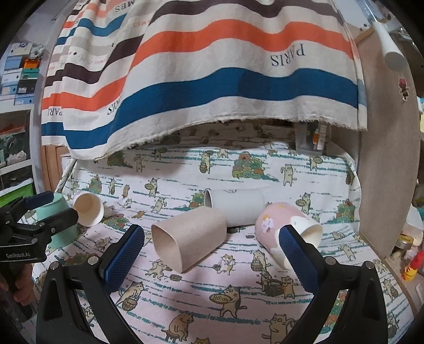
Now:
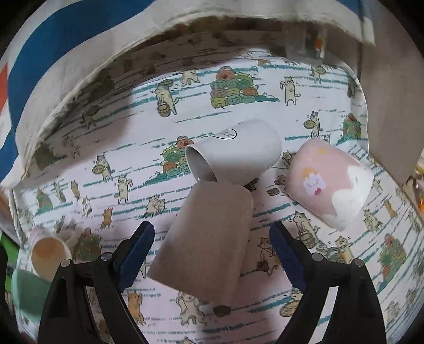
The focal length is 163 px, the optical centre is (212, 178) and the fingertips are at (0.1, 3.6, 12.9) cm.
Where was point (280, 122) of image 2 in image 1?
[276, 196]
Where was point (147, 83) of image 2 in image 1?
[199, 148]
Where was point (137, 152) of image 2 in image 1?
[178, 187]
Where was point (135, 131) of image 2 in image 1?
[182, 174]
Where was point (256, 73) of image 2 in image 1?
[265, 159]
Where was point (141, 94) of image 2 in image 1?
[193, 153]
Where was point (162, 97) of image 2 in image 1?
[204, 160]
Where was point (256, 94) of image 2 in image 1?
[262, 173]
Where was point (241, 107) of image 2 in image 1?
[250, 180]
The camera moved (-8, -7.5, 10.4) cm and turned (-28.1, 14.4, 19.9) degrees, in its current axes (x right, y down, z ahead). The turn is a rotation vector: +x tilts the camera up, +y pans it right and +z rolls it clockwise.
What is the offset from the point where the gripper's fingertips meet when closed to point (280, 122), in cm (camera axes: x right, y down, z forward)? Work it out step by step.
In image 1: (276, 196)
Lens distortion: large, but it has little effect on this depth
Without the rotation = (276, 196) rotated by (28.1, -14.4, -19.9) degrees = (224, 98)
Shift in x = 224 - 280 = -56 px
Pixels from centre = 224 - 212 = 12 px
Depth = (focal length * move right - pixels from centre * move ahead) / shift = (163 * (-8) - 12 * 10.4) / (-56) = (-1304 - 124.8) / (-56) = -1428.8 / (-56) = 25.5 cm
Right of the camera: about 11.9 cm
Down from the camera: about -9.9 cm
From the fingertips = (right, down, depth) - fingertips = (11.9, -9.9, 25.5) - (0.1, 3.6, 12.9) = (11.8, -13.5, 12.6) cm
Is that point where the fingertips would close? no
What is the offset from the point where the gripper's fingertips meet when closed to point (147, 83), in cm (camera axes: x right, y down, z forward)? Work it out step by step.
In image 1: (199, 148)
Lens distortion: too large to triangulate
Estimated depth: about 18.9 cm
Right of the camera: about -9.2 cm
Down from the camera: about -13.5 cm
From the fingertips = (right, down, depth) - fingertips = (-9.2, -13.5, 18.9) - (0.1, 3.6, 12.9) = (-9.3, -17.1, 6.0) cm
Is that point where the fingertips would close? no
